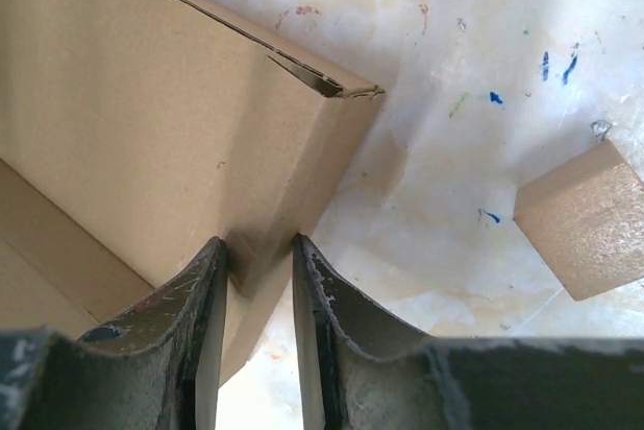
**Question:** If the gripper moved left, as seen from its wrist camera, would that carry it toward the tiny wooden cube at (x=605, y=236)?
**Answer:** no

**Question:** Does the left side of the frame lie nearer to the tiny wooden cube at (x=605, y=236) than the right side does?
**Answer:** no

**Question:** Drag the box at (x=142, y=129) horizontally toward the nearest side edge of the frame. Which of its sides is at the front, left or right?
**Answer:** left

